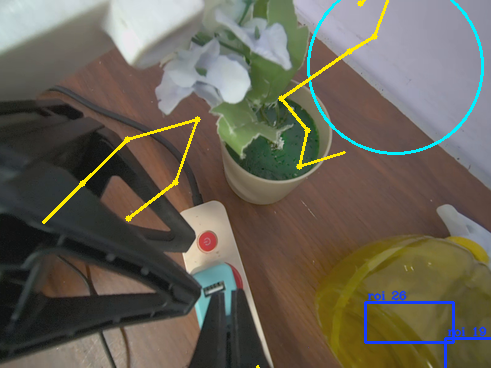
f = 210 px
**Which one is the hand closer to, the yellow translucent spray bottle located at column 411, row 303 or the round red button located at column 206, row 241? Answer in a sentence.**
That's the round red button.

